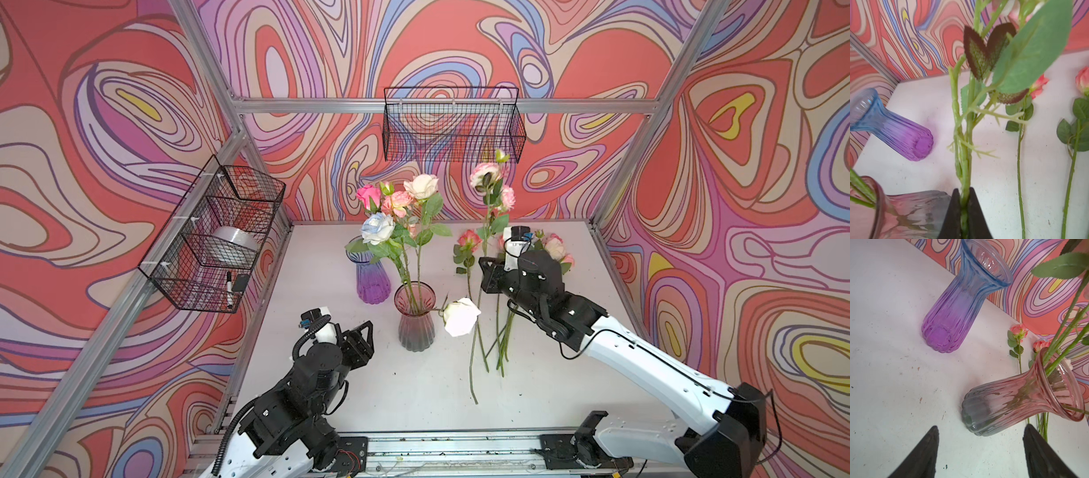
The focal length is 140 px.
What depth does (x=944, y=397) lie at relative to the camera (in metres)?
0.311

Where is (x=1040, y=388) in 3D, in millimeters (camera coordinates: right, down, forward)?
(88, 34, 161)

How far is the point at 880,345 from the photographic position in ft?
0.947

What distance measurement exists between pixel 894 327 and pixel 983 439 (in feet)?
1.029

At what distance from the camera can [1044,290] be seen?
583 mm

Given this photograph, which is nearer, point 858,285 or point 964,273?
point 964,273

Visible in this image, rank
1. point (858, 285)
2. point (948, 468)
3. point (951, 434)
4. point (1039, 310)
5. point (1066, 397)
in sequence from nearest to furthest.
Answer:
point (1066, 397) < point (948, 468) < point (951, 434) < point (858, 285) < point (1039, 310)

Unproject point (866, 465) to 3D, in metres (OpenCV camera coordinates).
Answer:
(-0.147, 0.143, 0.209)

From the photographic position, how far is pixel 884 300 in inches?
13.27

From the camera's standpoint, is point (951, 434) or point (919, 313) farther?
point (919, 313)

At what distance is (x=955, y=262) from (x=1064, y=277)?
20.10 inches

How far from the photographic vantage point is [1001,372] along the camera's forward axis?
444 mm

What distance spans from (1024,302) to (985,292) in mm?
500

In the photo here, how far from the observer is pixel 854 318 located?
28.7cm

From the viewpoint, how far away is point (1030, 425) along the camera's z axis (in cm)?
9.1

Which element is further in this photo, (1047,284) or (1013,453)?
(1047,284)

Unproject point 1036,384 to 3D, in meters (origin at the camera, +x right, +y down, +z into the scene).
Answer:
(0.086, 0.031, 0.168)

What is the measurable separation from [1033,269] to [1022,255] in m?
0.477

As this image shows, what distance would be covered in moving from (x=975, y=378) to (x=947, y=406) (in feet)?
0.353

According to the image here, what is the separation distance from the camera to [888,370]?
0.277 m

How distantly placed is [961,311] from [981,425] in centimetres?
21.0

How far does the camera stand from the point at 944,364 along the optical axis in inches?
13.64

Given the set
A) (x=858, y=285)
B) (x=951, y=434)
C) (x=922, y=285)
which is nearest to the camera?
(x=951, y=434)
